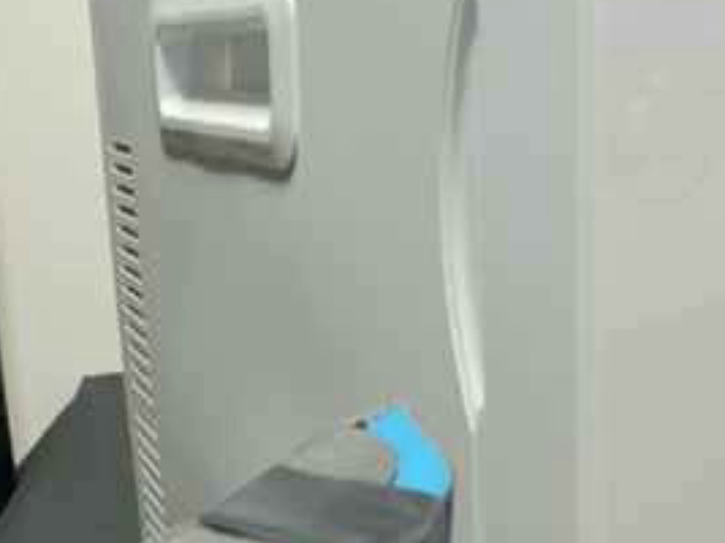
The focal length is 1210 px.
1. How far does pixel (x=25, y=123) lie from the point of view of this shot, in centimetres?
Around 168.7 cm
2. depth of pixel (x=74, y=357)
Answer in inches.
Around 68.1 in
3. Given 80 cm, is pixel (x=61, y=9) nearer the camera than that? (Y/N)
N
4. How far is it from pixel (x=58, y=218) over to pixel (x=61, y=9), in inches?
Around 11.4 in
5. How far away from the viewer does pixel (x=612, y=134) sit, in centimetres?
Around 21.3 cm
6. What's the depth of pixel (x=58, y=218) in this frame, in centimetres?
Around 169.4 cm
